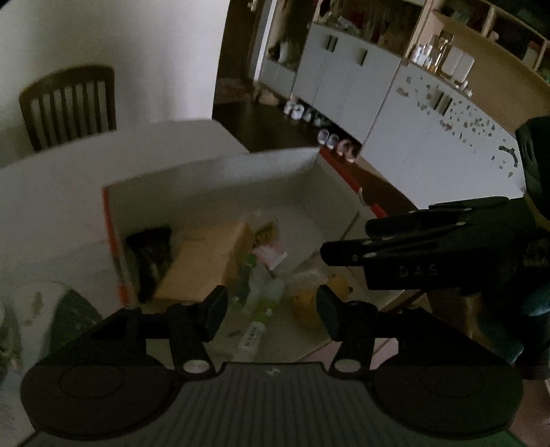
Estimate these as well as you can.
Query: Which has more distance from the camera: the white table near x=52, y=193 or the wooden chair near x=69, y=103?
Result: The wooden chair
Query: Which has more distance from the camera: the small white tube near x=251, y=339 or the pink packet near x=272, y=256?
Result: The pink packet
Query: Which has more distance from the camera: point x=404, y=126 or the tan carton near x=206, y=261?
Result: Point x=404, y=126
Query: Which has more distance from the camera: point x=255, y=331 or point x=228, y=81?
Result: Point x=228, y=81
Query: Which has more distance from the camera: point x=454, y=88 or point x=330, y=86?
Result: Point x=330, y=86
